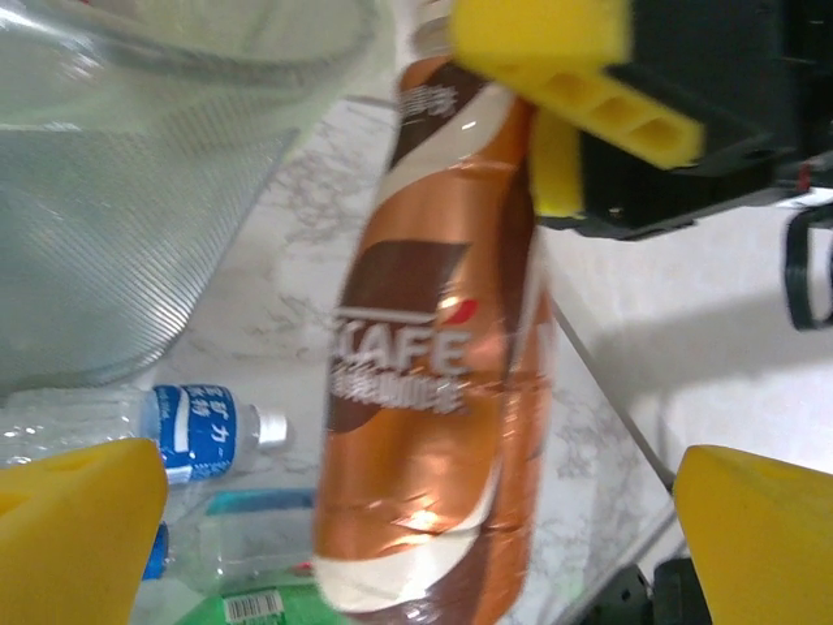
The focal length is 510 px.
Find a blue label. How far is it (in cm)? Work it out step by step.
Pixel: (198, 426)
Edges: (194, 386), (201, 479)
Apparent size = √((201 - 194)² + (479 - 386)²) = 93 px
True size ≈ 6.0 cm
Depth = focal length × true size / apparent size = 510 × 6.0 / 93 = 32.9 cm
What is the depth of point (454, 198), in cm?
11.7
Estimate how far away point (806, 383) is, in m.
0.590
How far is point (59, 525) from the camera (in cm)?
6.9
